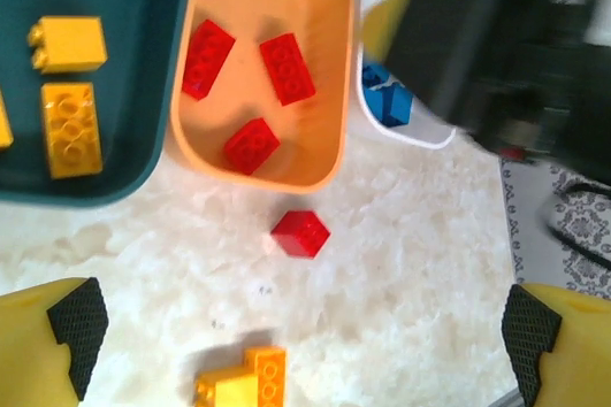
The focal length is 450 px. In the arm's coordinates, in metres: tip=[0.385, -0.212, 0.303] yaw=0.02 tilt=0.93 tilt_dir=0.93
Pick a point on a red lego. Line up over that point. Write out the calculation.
Red lego: at (299, 231)
Going straight down, the gripper lands at: (42, 258)
Offset right in the image ≈ 0.195 m
Offset up in the image ≈ 0.023 m
Image right, in the arm's axes = (cos(yaw), sin(yaw)) = (cos(0.02), sin(0.02)) = (1.000, 0.020)
Image up, in the arm's axes = (-sin(yaw), cos(yaw)) = (-0.020, 1.000)
Move = offset right · image right + offset up · image up = 0.195 · (1.000, 0.020) + 0.023 · (-0.020, 1.000) = (0.195, 0.027) m
Goal = tip + move = (0.385, -0.212) + (0.195, 0.027) = (0.580, -0.185) m
Length of the move = √(0.195² + 0.027²) = 0.197 m
Lined up before the move (within 0.02 m)? 0.197 ≥ 0.02, so no
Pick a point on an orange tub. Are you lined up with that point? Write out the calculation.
Orange tub: at (337, 66)
Going straight down, the gripper lands at: (42, 258)
Offset right in the image ≈ 0.222 m
Offset up in the image ≈ 0.180 m
Image right, in the arm's axes = (cos(yaw), sin(yaw)) = (cos(0.02), sin(0.02)) = (1.000, 0.020)
Image up, in the arm's axes = (-sin(yaw), cos(yaw)) = (-0.020, 1.000)
Move = offset right · image right + offset up · image up = 0.222 · (1.000, 0.020) + 0.180 · (-0.020, 1.000) = (0.218, 0.184) m
Goal = tip + move = (0.385, -0.212) + (0.218, 0.184) = (0.603, -0.028) m
Length of the move = √(0.218² + 0.184²) = 0.285 m
Lined up (within 0.02 m)? 0.285 ≥ 0.02, so no
